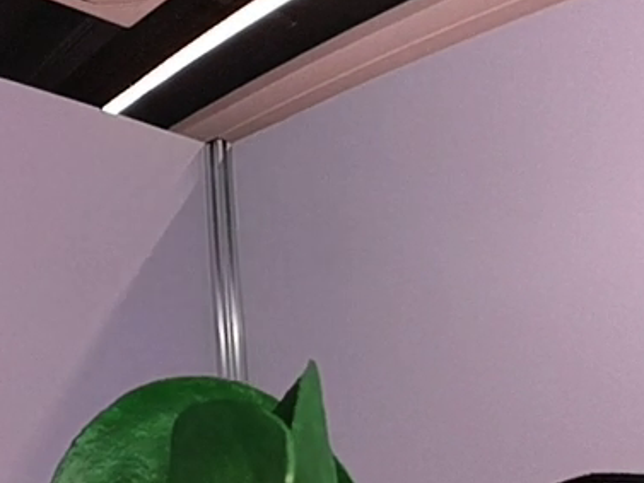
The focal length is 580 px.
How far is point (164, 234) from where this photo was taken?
82.2cm

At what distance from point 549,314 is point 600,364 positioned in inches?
3.04

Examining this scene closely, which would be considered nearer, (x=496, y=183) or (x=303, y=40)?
(x=496, y=183)

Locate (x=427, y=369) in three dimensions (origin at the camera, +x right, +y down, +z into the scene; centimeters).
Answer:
(12.4, 14.7, 65.6)

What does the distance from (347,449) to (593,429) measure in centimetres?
30.9

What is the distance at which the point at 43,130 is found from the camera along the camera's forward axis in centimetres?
69.7

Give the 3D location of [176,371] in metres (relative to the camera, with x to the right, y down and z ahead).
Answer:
(-0.200, 0.179, 0.775)

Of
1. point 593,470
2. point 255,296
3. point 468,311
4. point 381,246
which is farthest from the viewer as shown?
point 255,296

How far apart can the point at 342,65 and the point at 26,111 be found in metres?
2.06

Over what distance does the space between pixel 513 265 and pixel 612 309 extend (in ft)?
0.40

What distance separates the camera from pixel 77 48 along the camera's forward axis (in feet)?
9.35

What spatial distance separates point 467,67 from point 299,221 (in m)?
0.31

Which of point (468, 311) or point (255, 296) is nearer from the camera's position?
point (468, 311)

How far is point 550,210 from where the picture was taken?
1.979ft

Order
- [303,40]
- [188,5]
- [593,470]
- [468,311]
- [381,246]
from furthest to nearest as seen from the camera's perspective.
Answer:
[303,40], [188,5], [381,246], [468,311], [593,470]

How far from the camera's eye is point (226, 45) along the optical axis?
289.0 cm

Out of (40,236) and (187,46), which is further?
(187,46)

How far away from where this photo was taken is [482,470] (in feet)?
1.93

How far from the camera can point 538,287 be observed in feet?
1.96

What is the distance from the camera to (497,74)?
669 millimetres

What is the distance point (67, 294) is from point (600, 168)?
638 mm

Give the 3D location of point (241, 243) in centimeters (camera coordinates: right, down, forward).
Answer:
(-12.2, 0.2, 88.2)

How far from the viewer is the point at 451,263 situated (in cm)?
66.5
